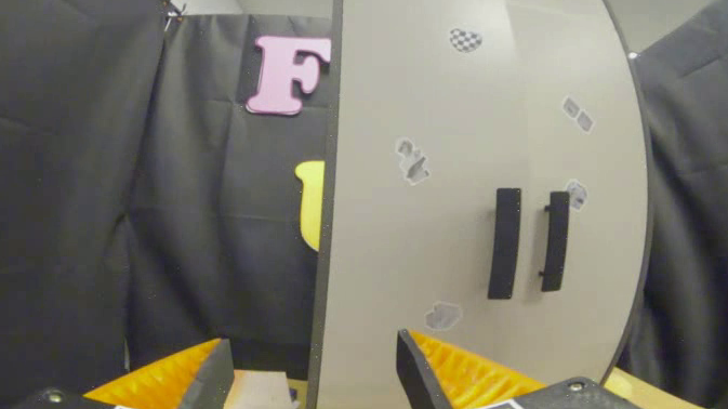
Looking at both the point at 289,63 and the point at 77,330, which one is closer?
the point at 77,330

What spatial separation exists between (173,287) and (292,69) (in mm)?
831

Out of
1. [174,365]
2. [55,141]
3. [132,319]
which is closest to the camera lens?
[174,365]

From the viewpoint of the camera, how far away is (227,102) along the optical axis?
92.4cm

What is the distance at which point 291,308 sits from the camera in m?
0.924

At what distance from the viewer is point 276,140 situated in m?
0.936

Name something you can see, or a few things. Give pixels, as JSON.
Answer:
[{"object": "cabinet", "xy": [465, 205]}]

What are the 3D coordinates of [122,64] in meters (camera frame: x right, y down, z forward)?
(-0.700, -0.462, 0.756)

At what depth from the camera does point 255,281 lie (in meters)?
0.921

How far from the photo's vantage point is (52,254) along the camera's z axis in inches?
22.85

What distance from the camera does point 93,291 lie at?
0.720 metres

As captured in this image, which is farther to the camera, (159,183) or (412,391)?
(159,183)

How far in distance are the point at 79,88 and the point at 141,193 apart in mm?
409

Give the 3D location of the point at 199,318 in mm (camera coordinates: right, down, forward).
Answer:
(-474, 406, 907)

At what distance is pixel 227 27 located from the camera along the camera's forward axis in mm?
925

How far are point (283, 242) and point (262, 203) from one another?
13.7 cm

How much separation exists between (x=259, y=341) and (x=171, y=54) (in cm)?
106.9

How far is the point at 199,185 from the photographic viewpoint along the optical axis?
2.984 ft
